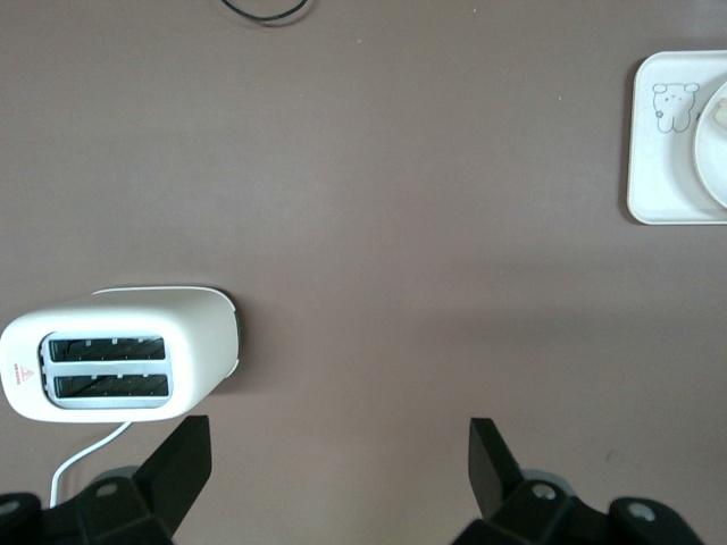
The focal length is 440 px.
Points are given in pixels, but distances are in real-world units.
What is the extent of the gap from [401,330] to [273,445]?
0.258m

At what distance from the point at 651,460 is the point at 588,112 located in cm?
50.7

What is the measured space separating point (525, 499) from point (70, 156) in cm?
71.2

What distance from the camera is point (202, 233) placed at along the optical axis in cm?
61.7

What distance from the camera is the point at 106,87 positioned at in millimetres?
596

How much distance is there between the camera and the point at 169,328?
0.468 meters

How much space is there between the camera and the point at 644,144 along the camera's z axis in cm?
58.4

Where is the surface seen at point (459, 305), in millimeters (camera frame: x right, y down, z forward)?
(130, 40, 621)

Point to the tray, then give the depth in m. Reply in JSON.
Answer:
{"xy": [663, 172], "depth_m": 0.588}

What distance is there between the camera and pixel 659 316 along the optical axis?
61.5 centimetres

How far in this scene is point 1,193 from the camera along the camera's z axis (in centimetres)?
61.6

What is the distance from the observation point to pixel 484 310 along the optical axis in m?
0.621

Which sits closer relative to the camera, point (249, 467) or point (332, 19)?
point (332, 19)

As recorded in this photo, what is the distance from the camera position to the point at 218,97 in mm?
594

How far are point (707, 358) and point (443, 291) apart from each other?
0.388m

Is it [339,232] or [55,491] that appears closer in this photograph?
[339,232]

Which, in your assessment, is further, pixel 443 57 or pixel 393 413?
pixel 393 413

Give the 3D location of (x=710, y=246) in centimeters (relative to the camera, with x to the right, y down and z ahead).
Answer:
(47.4, -4.2, 60.2)
